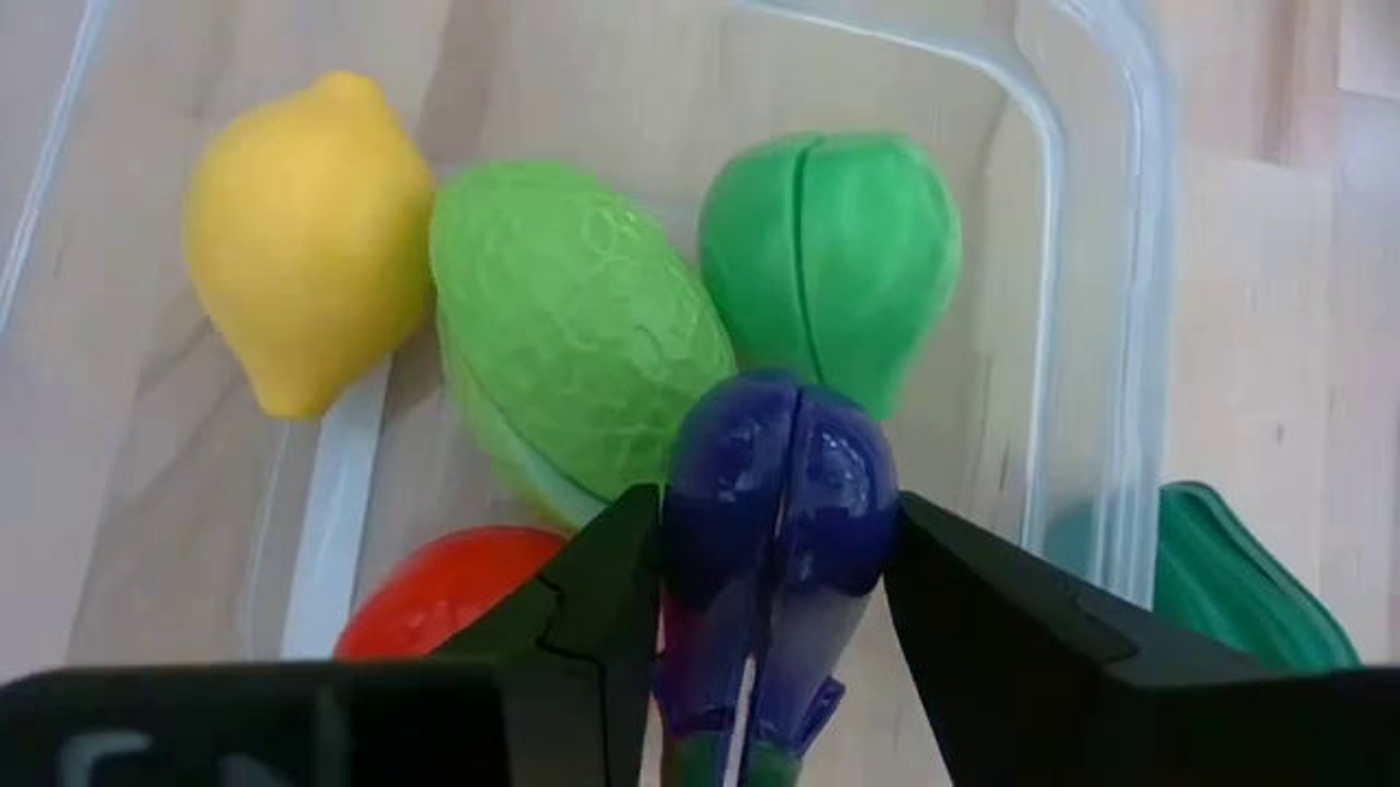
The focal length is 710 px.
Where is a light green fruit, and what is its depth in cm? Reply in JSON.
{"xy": [585, 342], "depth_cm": 11.7}
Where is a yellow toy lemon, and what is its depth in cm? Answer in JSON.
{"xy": [309, 200], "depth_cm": 11.5}
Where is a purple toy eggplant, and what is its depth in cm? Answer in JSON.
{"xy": [779, 490], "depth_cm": 8.4}
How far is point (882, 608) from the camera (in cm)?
16.0
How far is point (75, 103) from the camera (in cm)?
15.5
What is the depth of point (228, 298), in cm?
11.8
